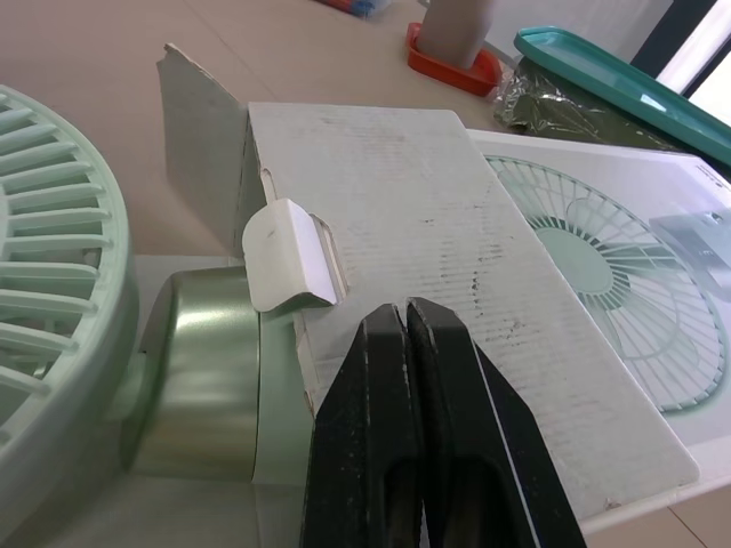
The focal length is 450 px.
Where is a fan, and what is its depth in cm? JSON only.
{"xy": [641, 293], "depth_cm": 14.9}
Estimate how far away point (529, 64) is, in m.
0.38
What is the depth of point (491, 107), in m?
0.46
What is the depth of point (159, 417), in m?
0.11
